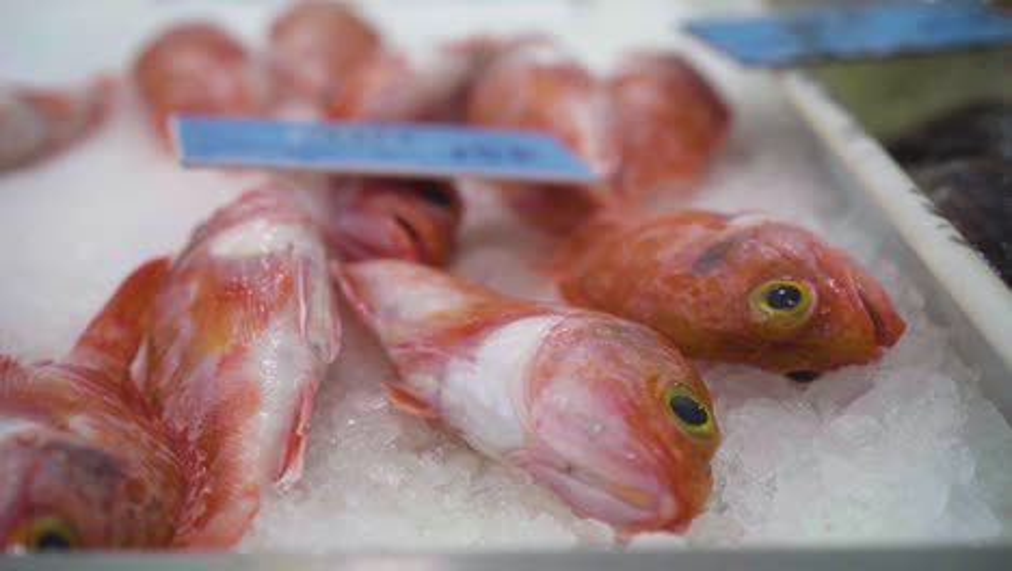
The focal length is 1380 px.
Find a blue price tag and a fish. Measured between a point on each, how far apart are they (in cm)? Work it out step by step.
Blue price tag: at (377, 148), depth: about 63.1 cm
Fish: at (548, 390), depth: about 47.8 cm
Difference in the image plane: about 12.3 cm
Depth difference = 63.1 - 47.8 = 15.3 cm
Distance = sqrt(difference in the image plane^2 + depth difference^2) = sqrt(12.3^2 + 15.3^2) = 19.6 cm
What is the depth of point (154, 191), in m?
0.706
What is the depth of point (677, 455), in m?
0.457
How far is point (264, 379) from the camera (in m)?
0.502
